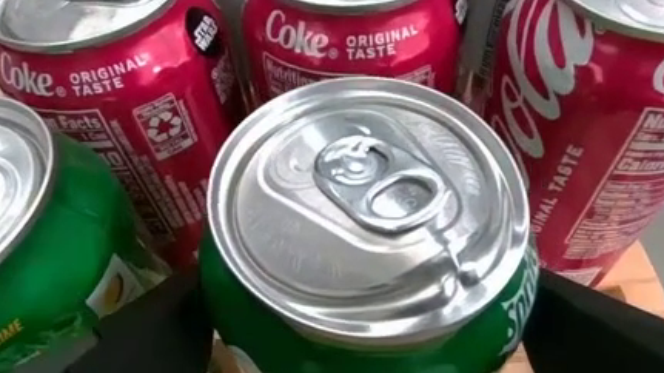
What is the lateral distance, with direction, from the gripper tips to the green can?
Left 0.5 cm

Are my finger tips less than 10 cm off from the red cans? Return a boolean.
True

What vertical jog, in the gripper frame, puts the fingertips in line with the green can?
Up 1.8 cm

